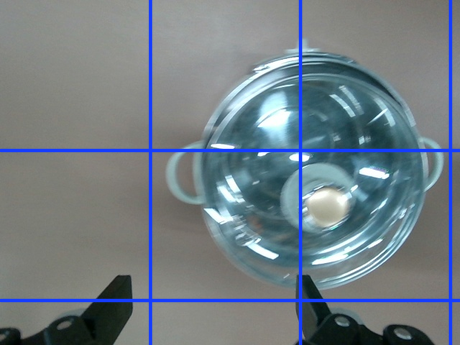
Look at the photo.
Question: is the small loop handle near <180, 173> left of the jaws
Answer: Yes

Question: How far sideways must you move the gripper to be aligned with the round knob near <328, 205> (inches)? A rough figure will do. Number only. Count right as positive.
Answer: 4

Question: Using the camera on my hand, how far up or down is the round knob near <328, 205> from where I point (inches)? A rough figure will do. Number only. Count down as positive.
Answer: -1

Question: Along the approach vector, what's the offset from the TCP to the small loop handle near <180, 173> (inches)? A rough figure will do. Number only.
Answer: 11

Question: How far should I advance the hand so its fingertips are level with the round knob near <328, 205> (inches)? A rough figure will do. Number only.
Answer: 3

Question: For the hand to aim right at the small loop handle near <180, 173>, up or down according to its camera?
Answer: up

